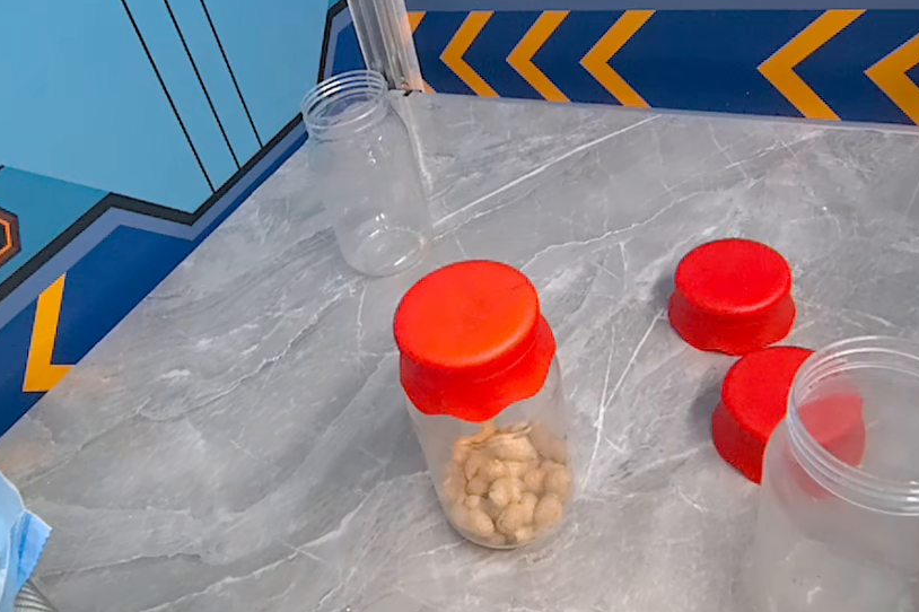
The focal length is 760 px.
object width the red lid near (479,349) ... 2.5 in
